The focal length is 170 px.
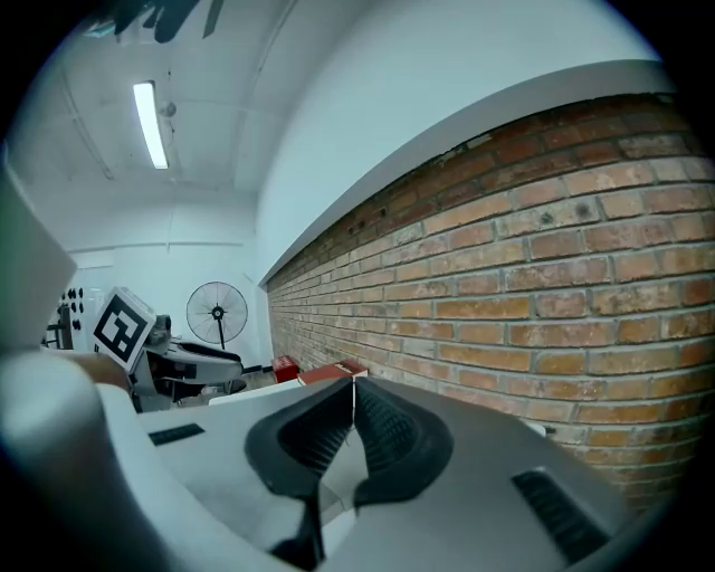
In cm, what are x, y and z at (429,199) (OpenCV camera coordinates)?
(20.2, -25.1, 42.2)

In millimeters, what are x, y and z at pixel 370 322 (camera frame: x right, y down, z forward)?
(48, 129, 630)

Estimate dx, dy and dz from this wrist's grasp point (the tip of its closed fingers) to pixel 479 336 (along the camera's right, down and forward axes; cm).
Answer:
(29.0, 5.9, 22.8)

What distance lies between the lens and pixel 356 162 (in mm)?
443

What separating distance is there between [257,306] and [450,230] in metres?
2.662

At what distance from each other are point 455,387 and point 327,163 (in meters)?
0.873

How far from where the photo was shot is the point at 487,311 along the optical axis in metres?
0.322

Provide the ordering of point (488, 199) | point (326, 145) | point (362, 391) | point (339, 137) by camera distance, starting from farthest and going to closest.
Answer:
point (326, 145), point (339, 137), point (488, 199), point (362, 391)

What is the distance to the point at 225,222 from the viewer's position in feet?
7.104

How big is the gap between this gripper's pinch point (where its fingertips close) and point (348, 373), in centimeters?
56.7

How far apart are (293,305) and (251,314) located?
1.450m

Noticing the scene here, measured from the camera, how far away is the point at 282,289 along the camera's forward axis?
1648 millimetres

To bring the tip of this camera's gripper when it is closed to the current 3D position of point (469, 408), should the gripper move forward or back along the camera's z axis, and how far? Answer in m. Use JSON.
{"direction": "back", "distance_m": 0.042}

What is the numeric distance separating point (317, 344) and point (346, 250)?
610 millimetres

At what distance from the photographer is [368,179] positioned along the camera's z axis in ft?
1.454

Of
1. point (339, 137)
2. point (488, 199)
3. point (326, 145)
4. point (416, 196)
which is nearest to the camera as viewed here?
point (488, 199)

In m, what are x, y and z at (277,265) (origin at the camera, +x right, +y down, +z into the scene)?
(-0.691, -0.199, 1.368)

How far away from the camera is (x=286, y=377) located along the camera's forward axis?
4.218ft

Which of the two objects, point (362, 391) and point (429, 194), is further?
point (429, 194)

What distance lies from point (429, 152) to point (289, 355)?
1792 millimetres

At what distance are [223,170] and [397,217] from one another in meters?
3.032

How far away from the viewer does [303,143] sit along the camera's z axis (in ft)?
2.678

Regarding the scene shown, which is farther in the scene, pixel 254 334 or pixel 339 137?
pixel 254 334

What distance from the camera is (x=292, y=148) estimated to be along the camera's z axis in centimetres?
100.6

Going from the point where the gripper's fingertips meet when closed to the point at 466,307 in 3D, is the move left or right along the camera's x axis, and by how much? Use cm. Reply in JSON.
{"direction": "right", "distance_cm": 26.7}

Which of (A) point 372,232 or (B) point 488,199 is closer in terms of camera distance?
(B) point 488,199

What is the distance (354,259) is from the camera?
27.42 inches
